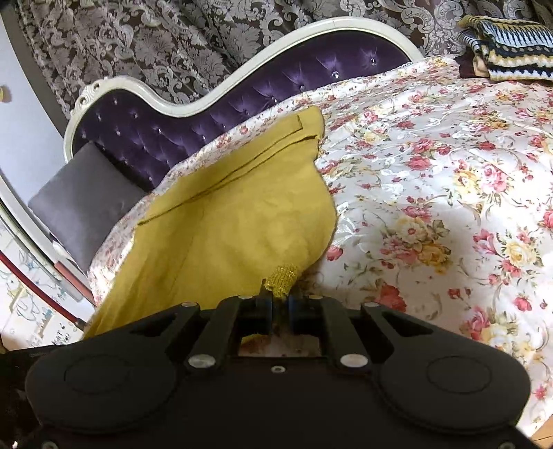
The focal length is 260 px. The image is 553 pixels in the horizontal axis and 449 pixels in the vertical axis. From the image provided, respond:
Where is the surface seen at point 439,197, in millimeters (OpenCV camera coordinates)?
(131, -23, 181)

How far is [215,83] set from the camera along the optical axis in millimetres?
697

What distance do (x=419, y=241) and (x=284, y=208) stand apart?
122 mm

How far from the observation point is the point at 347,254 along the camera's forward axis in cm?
15.4

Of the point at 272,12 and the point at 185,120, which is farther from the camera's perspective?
the point at 185,120

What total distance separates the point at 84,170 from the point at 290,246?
878 millimetres

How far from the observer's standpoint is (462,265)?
0.13 metres

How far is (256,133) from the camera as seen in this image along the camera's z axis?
586 millimetres

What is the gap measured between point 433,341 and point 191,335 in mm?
73

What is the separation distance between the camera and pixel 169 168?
0.87 metres

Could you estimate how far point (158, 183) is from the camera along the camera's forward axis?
900 mm

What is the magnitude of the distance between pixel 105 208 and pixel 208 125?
43.4 centimetres

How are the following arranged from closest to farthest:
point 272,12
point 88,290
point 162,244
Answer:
1. point 162,244
2. point 272,12
3. point 88,290

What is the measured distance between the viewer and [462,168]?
0.18m

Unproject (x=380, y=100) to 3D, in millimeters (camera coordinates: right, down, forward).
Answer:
(174, -218, 384)

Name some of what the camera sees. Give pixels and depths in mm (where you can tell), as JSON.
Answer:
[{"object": "striped folded knit", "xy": [508, 45]}, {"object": "garment", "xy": [235, 221], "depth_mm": 273}, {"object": "purple tufted headboard", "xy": [242, 100], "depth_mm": 661}]

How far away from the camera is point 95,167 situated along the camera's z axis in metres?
0.71
